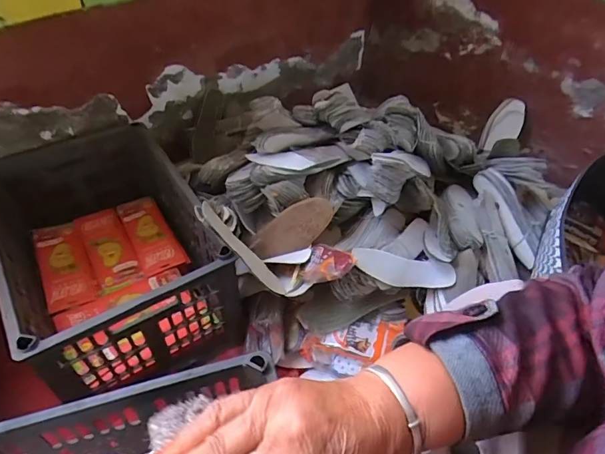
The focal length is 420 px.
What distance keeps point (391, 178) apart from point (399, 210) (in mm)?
139

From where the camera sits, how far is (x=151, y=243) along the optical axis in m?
0.997

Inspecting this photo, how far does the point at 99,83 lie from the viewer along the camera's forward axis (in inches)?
38.87

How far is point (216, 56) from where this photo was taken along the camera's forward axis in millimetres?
1425

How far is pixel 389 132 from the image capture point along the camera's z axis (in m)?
0.876

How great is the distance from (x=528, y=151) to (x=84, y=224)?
121.9cm

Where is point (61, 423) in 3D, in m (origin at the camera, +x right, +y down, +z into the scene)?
(-0.301, 0.246, 0.537)

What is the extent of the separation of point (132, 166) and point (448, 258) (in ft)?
2.484

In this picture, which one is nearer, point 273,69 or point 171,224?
point 171,224

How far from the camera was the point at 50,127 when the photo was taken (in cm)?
94.2

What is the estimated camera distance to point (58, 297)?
2.860ft

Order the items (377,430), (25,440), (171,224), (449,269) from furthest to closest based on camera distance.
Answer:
(171,224) > (449,269) > (25,440) > (377,430)

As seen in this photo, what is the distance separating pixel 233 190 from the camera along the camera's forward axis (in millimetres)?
899

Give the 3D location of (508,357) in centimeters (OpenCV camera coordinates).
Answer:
(13.7, 8.7, 28.0)

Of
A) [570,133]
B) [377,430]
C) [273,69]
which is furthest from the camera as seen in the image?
[273,69]

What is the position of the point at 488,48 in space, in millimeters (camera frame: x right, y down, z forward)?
(539, -514, 1219)

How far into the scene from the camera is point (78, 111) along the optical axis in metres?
0.962

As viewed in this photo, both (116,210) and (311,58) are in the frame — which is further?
(311,58)

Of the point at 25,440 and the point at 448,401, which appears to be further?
the point at 25,440

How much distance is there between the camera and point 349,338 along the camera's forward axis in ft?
2.622

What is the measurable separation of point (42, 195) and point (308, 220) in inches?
24.93

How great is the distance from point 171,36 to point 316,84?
1.718ft

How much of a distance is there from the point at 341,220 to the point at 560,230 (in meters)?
0.417
